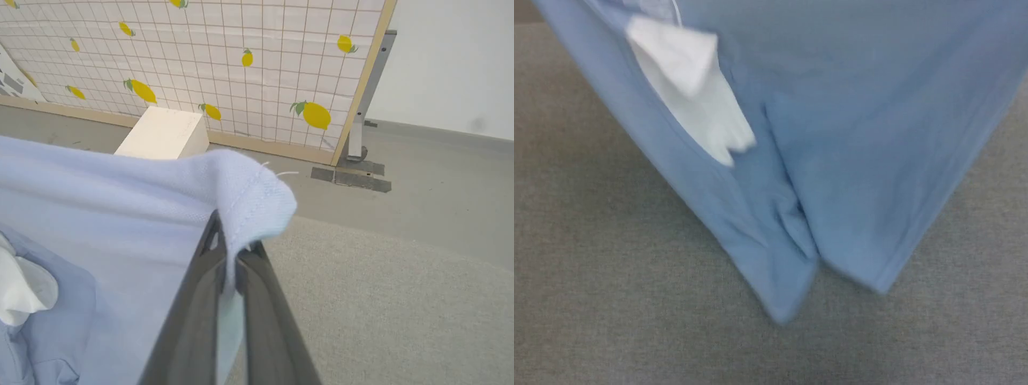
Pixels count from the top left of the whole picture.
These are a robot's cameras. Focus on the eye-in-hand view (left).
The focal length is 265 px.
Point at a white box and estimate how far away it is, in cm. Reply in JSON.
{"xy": [164, 134], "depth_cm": 88.8}
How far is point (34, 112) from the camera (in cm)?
130.2
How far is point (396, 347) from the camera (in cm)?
30.1
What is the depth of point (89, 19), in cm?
76.2
